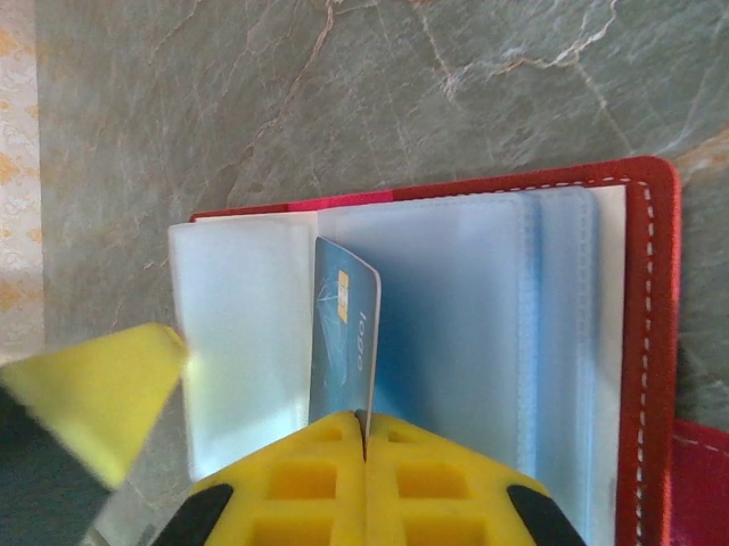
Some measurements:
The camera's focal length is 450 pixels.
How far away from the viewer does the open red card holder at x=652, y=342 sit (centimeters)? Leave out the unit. 7.1
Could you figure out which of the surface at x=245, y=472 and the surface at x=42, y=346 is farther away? surface at x=42, y=346
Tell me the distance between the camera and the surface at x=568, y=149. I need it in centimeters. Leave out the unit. 8.2
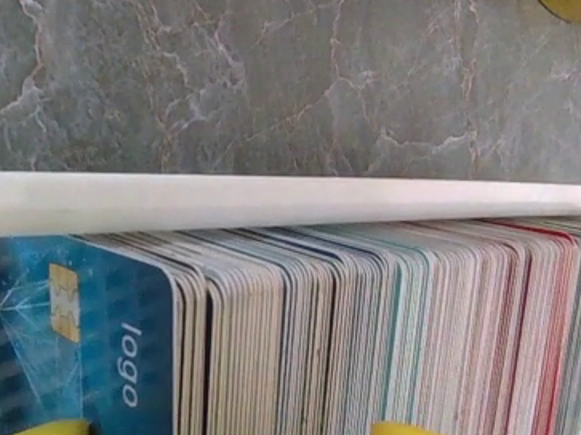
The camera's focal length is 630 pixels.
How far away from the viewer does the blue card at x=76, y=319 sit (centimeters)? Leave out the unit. 9.1
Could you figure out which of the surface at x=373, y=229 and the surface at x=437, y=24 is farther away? surface at x=437, y=24
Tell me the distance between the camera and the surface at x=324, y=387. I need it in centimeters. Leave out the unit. 9.7
